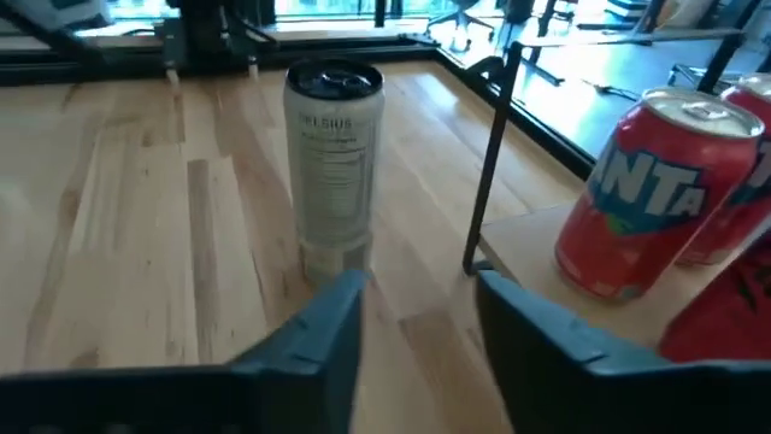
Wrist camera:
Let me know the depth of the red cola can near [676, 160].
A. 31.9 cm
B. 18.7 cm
B
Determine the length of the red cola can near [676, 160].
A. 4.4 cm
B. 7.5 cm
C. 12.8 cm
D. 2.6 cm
C
